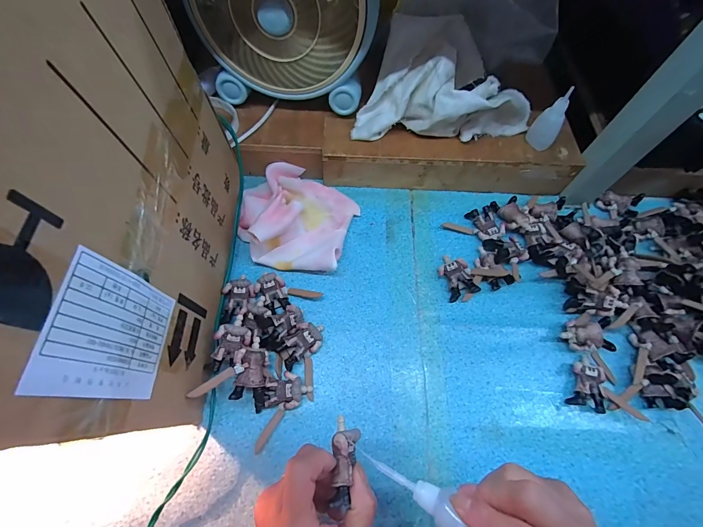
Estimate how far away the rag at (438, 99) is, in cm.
42.2
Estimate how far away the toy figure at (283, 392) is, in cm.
34.9
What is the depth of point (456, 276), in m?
0.402
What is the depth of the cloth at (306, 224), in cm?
42.6
